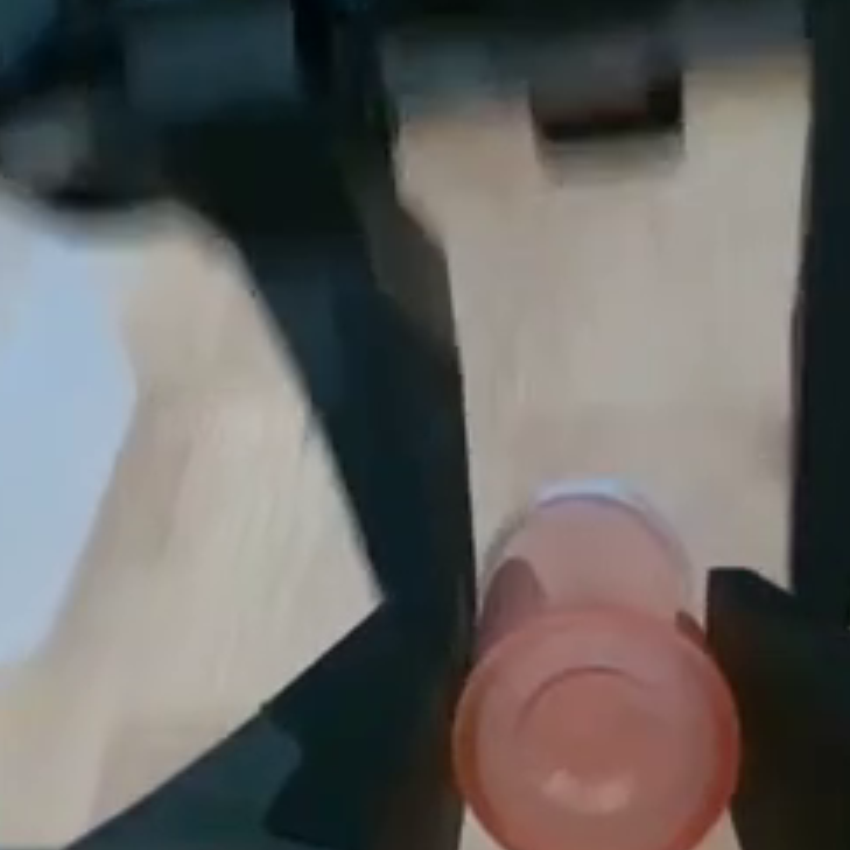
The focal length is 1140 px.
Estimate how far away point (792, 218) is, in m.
0.35
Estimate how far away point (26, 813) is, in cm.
24.7
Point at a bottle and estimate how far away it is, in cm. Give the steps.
Pixel: (599, 746)
Edges: (466, 682), (725, 682)
Size in the image = 725 - 466 = 259 px
Real size: about 2.0 cm
Distance = focal length * real size / size in the image = 1140 * 2.0 / 259 = 8.8 cm
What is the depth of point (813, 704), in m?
0.08
